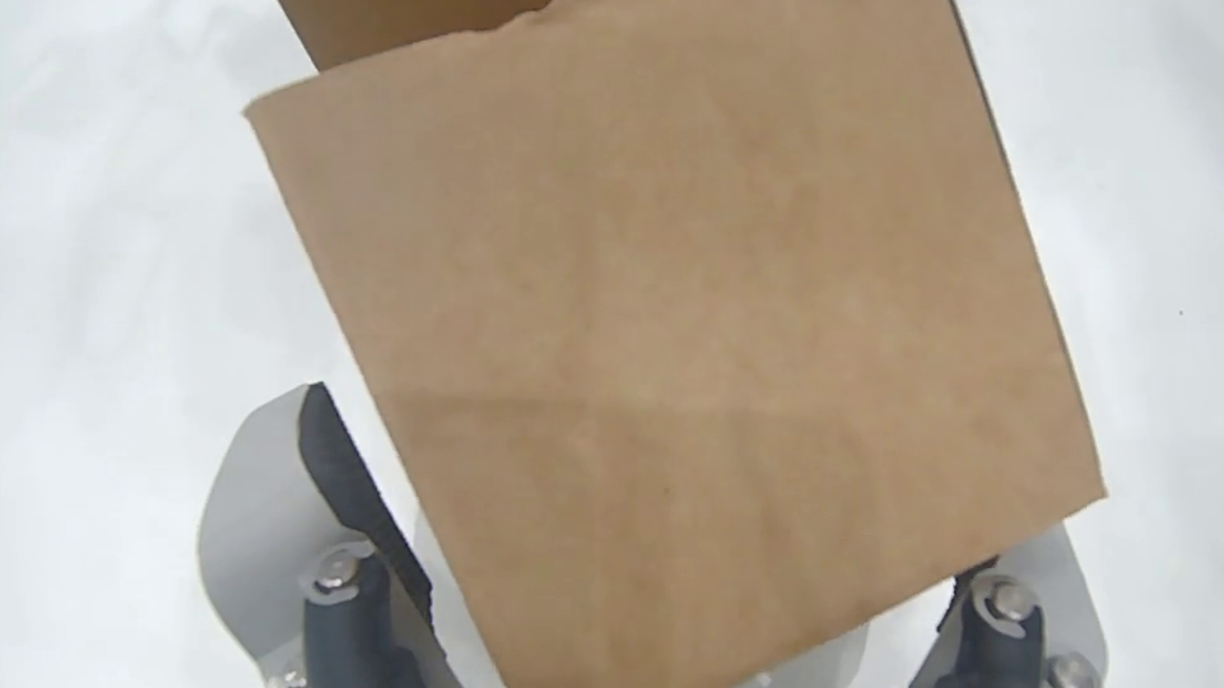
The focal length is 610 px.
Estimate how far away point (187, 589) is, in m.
0.141
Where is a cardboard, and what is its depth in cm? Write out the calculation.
Position in the image: (682, 275)
Edge pixels: (394, 440), (1008, 174)
Apparent size = √((1008 − 394)² + (440 − 174)²) = 669 px
Real size ≈ 8.4 cm
Depth = focal length × real size / apparent size = 610 × 8.4 / 669 = 7.7 cm
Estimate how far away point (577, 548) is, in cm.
7.4
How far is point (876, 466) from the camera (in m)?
0.079
